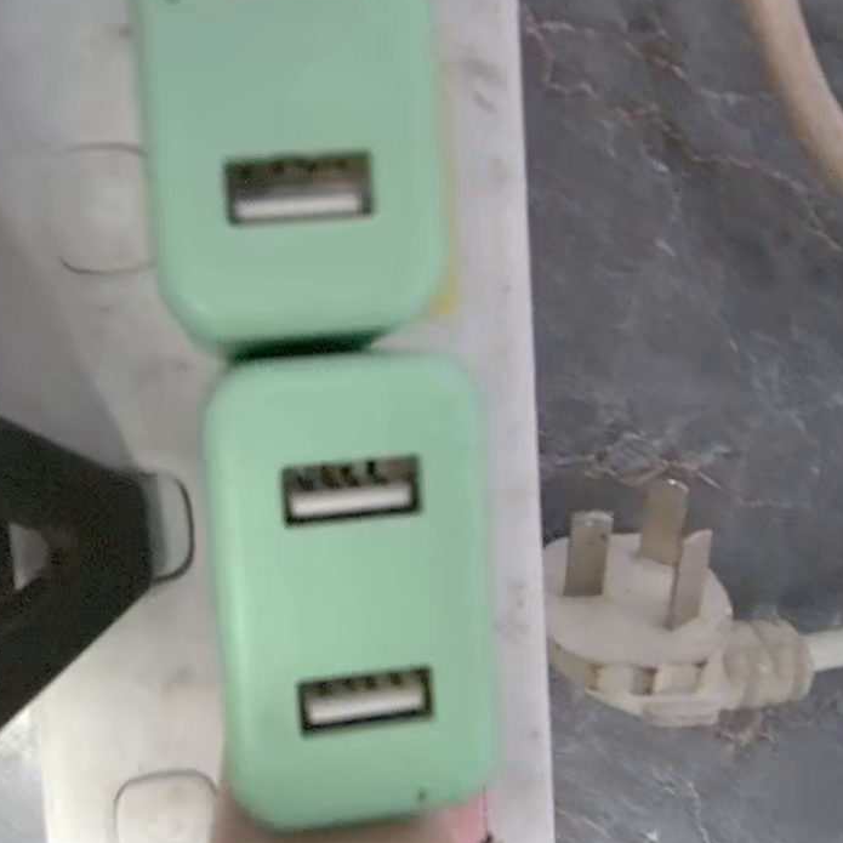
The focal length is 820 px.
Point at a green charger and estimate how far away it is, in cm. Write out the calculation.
Location: (349, 501)
Edges: (337, 355), (370, 819)
Apparent span = √((370 − 337)² + (819 − 355)²) = 465 px
Actual span ≈ 4.3 cm
Depth = focal length × actual span / apparent span = 820 × 4.3 / 465 = 7.6 cm
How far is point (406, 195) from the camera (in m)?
0.076
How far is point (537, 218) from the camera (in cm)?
14.8
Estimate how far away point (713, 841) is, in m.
0.164
